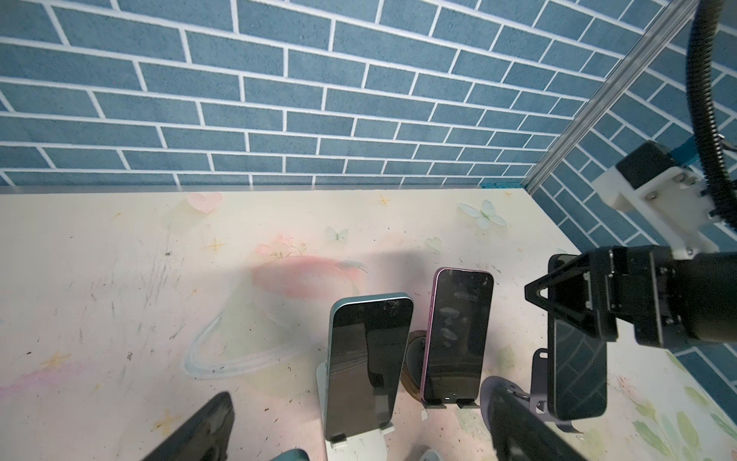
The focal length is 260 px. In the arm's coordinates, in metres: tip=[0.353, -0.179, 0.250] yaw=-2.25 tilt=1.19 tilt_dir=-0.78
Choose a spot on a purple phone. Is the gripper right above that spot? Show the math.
Purple phone: pixel (461, 287)
Going straight down, the gripper lands at: (303, 451)
Error right in the image ≈ 0.144 m
Error up in the image ≈ 0.129 m
Image right, in the arm's axes = (cos(yaw), sin(yaw)) = (cos(-2.25), sin(-2.25)) = (-0.628, -0.778)
Image up, in the arm's axes = (-sin(yaw), cos(yaw)) = (0.778, -0.628)
Move = error right * image right + error up * image up = 0.144 * (-0.628, -0.778) + 0.129 * (0.778, -0.628) = (0.010, -0.193) m
Target = tip + move = (0.353, -0.179) + (0.010, -0.193) = (0.363, -0.372) m
Length of the move = sqrt(0.010^2 + (-0.193)^2) = 0.193 m
Lined up (within 0.02 m)? 0.193 >= 0.02, so no
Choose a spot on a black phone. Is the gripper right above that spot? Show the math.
Black phone: pixel (369, 320)
Going straight down, the gripper lands at: (303, 451)
Error right in the image ≈ 0.029 m
Error up in the image ≈ 0.067 m
Image right, in the arm's axes = (cos(yaw), sin(yaw)) = (cos(-2.25), sin(-2.25)) = (-0.628, -0.778)
Image up, in the arm's axes = (-sin(yaw), cos(yaw)) = (0.778, -0.628)
Move = error right * image right + error up * image up = 0.029 * (-0.628, -0.778) + 0.067 * (0.778, -0.628) = (0.034, -0.065) m
Target = tip + move = (0.353, -0.179) + (0.034, -0.065) = (0.387, -0.244) m
Length of the move = sqrt(0.034^2 + (-0.065)^2) = 0.073 m
Lined up (within 0.02 m)? 0.073 >= 0.02, so no
